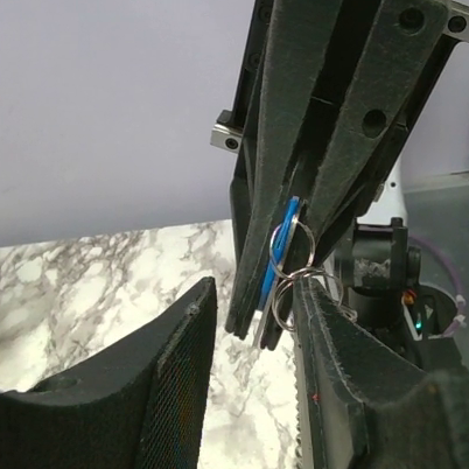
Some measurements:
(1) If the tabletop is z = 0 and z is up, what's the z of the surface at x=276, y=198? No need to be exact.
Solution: It's 38 centimetres up.
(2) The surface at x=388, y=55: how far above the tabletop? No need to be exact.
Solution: It's 42 centimetres up.
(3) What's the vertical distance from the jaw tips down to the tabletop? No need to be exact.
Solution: The tips are 37 centimetres up.
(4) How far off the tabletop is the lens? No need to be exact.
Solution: It's 47 centimetres up.
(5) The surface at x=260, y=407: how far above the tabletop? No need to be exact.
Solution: Its height is 0 centimetres.
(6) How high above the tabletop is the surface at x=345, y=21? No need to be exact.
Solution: It's 42 centimetres up.
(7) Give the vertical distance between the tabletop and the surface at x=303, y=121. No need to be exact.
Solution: It's 40 centimetres up.
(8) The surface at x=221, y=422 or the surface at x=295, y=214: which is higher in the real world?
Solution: The surface at x=295, y=214 is higher.
